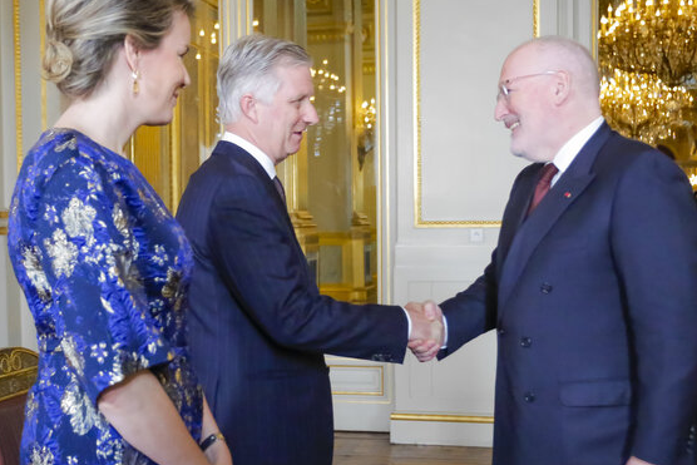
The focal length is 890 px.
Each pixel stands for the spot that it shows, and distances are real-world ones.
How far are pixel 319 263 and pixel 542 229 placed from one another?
3.87 metres

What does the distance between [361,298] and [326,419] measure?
12.2 ft

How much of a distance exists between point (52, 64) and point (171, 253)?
0.35m

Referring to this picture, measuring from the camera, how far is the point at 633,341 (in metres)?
1.74

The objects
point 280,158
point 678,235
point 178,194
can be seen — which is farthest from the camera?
point 178,194

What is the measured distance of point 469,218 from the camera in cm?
523

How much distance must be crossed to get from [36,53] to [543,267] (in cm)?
497

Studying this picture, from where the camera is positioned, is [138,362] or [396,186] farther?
[396,186]

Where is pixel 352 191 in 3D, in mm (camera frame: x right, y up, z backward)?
(29, 266, -5739)

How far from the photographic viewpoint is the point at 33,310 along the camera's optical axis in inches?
55.0

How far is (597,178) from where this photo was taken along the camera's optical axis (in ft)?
5.94

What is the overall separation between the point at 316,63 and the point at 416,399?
2.26 meters

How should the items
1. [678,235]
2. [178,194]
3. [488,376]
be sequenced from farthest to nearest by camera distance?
[178,194]
[488,376]
[678,235]

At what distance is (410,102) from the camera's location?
17.4ft

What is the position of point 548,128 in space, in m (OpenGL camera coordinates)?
(0.43, 0.22, -1.92)

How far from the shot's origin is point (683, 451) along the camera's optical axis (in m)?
1.78

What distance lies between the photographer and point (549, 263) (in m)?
1.83

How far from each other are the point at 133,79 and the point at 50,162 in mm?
211

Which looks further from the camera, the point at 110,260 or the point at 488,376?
the point at 488,376

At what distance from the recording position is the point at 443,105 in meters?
5.24

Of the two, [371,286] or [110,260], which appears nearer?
[110,260]

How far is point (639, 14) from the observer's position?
8.82m

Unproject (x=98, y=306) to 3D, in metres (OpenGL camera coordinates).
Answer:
(-0.36, -0.11, -1.29)
